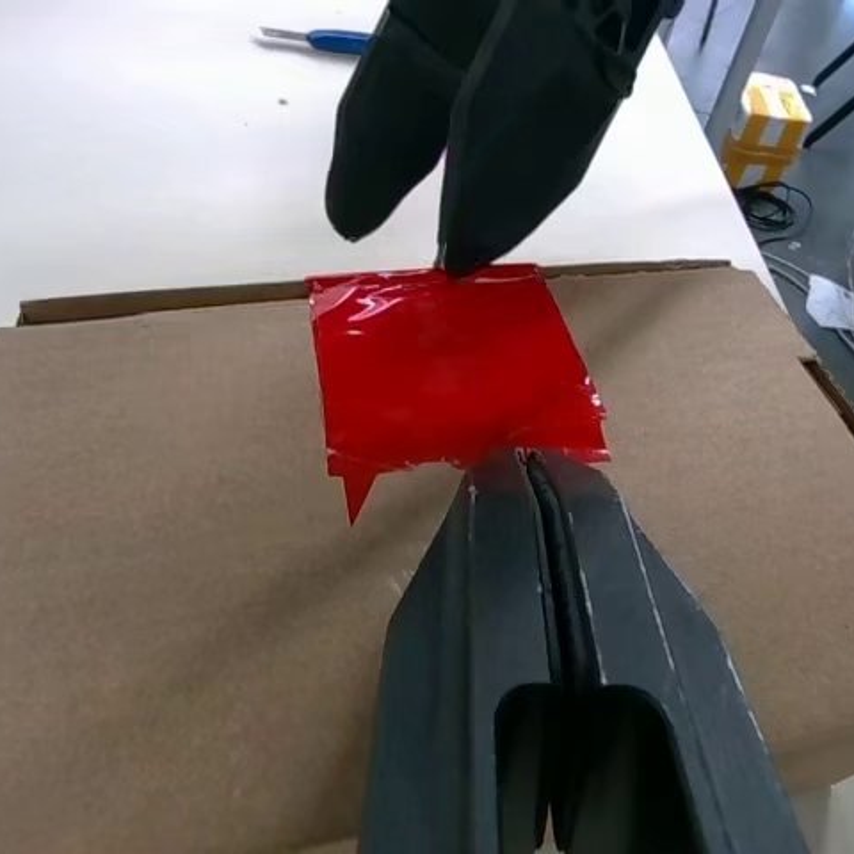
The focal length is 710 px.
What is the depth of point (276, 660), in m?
0.089
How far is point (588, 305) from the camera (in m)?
0.145
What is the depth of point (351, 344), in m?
0.130
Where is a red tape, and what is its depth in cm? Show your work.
Location: (445, 369)
Endpoints: (322, 400), (585, 371)
Size in the image = √((585 - 322)² + (400 - 371)²) = 265 px
Physical size ≈ 4.9 cm
Depth = focal length × physical size / size in the image = 710 × 4.9 / 265 = 13.1 cm
